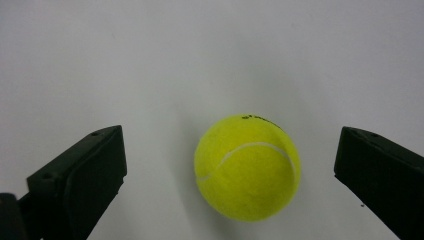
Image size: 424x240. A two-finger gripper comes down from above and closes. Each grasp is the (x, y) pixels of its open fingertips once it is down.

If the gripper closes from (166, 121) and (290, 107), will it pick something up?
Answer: No

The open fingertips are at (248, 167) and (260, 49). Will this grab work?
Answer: No

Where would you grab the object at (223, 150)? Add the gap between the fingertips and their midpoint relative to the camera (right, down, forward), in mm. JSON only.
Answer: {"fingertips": [[225, 230], [247, 103]], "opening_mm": 85, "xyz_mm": [17, 30, 145]}

